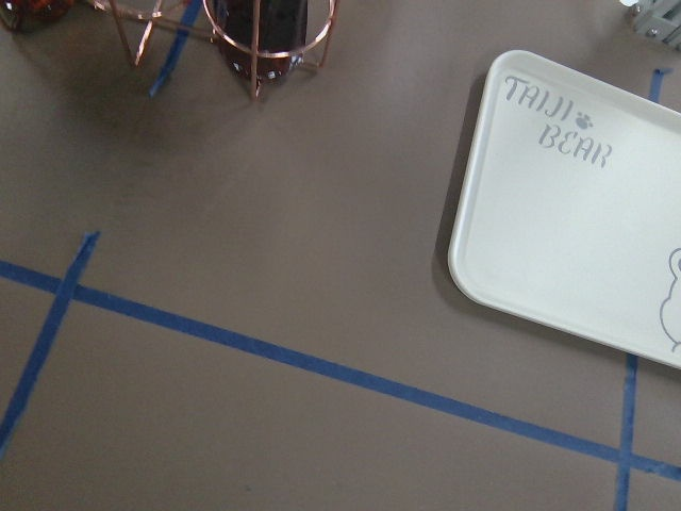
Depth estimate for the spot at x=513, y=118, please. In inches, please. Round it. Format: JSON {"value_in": 16}
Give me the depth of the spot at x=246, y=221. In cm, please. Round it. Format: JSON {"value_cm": 35}
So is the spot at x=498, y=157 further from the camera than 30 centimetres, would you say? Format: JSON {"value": true}
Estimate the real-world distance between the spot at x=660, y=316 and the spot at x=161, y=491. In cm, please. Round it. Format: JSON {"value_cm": 38}
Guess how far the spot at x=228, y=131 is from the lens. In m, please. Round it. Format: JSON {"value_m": 0.36}
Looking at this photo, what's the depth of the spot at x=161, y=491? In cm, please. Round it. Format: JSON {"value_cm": 30}
